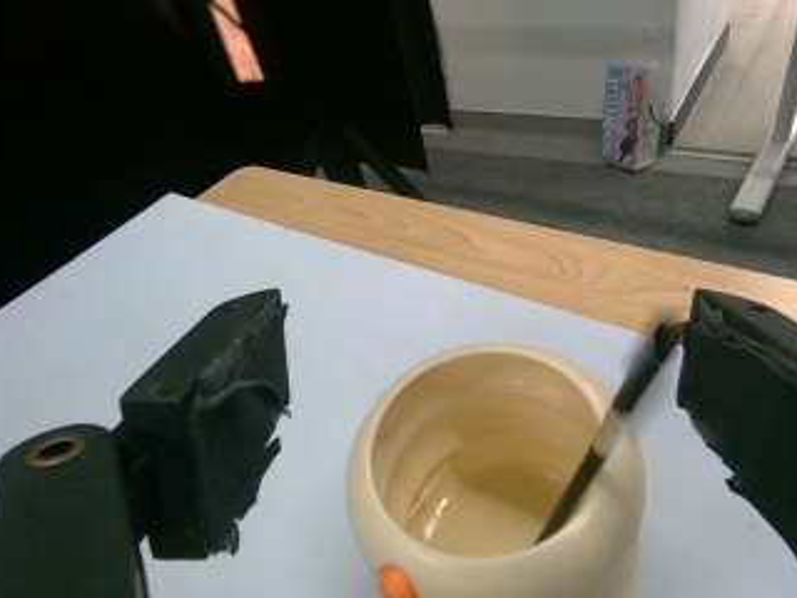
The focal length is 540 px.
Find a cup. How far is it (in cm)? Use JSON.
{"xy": [474, 432], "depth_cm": 24.2}
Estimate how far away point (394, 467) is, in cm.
21.4
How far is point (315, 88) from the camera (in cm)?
136.5
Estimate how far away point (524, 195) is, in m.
1.530
